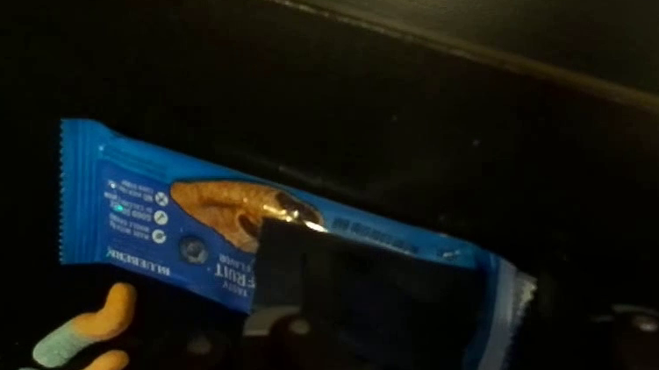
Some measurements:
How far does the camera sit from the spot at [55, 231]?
22.0 cm
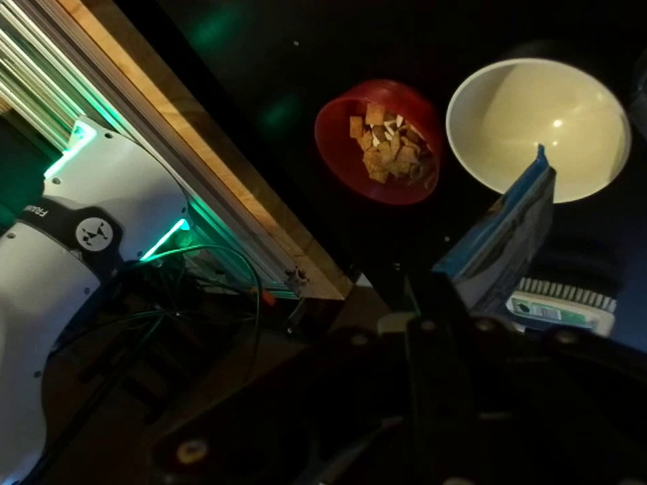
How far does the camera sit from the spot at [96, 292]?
59.3 cm
